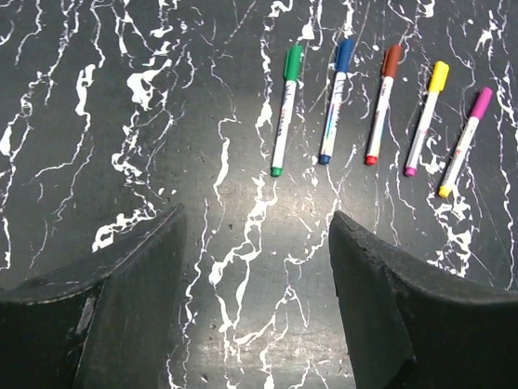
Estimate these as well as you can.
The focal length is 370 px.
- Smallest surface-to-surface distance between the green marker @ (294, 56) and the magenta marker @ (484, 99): 17.0 centimetres
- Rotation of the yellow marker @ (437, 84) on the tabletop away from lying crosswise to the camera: 68 deg
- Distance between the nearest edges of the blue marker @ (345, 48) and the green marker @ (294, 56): 3.4 centimetres
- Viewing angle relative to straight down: 12 deg
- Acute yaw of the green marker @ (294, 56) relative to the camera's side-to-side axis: 81 deg
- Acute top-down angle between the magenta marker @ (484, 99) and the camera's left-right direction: 62 deg
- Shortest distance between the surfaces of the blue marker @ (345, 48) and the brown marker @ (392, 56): 3.6 centimetres
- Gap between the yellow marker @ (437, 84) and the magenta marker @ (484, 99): 3.2 centimetres
